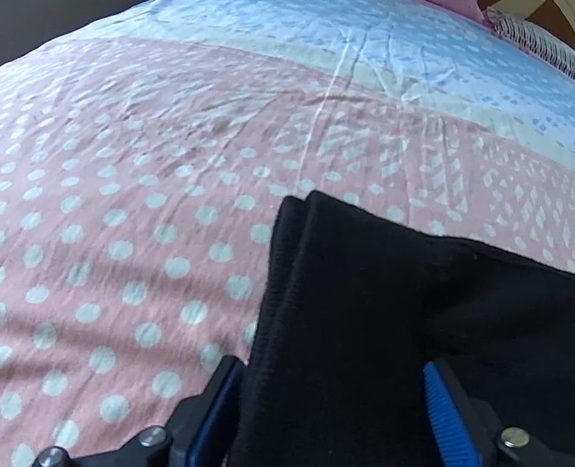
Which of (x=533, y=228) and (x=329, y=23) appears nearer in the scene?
(x=533, y=228)

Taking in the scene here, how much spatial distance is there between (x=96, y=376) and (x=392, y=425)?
0.313 feet

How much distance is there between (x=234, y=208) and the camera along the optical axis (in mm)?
163

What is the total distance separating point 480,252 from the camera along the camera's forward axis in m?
0.147

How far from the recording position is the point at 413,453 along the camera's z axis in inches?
3.49

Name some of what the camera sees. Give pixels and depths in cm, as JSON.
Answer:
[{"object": "bed", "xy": [102, 223], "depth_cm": 14.3}]

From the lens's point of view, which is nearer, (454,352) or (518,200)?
(454,352)

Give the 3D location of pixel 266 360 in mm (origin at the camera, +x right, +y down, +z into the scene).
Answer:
(-6, 34, 95)

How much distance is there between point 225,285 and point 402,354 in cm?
6.9

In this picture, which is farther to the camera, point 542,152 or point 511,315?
point 542,152

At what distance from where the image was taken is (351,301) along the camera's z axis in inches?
4.29

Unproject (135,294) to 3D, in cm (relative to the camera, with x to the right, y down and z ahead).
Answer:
(-5.6, 2.1, 12.5)

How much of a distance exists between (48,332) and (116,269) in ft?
0.119

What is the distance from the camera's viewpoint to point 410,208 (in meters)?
0.192

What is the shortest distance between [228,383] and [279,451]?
0.023 m

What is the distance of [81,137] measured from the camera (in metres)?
0.183

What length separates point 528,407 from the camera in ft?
0.352

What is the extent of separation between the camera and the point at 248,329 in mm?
126
